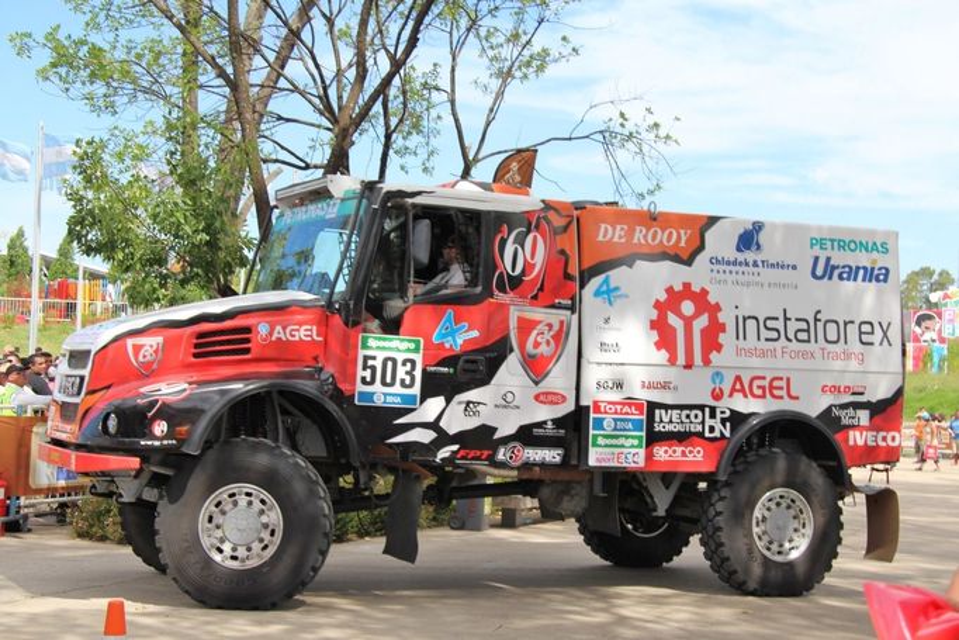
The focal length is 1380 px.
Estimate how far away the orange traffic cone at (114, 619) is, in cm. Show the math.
Edges: (115, 598), (114, 639)
True size: about 17.9 cm
Size in the image = sqrt((115 - 114)^2 + (639 - 598)^2) = 41 px
Distance = focal length * true size / size in the image = 1380 * 17.9 / 41 = 602.5 cm
